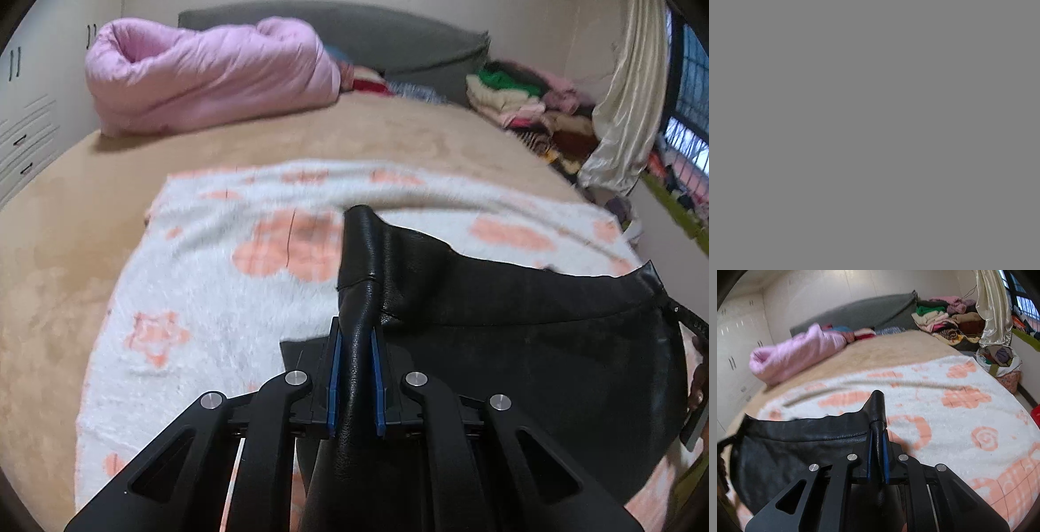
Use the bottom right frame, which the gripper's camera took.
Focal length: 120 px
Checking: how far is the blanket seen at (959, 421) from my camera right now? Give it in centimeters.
20.9
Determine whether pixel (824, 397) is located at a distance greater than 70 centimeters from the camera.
no
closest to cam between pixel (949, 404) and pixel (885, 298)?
pixel (949, 404)
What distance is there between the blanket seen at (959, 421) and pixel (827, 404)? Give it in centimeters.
35.0
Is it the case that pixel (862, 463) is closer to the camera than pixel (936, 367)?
yes
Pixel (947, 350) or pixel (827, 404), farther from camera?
pixel (947, 350)
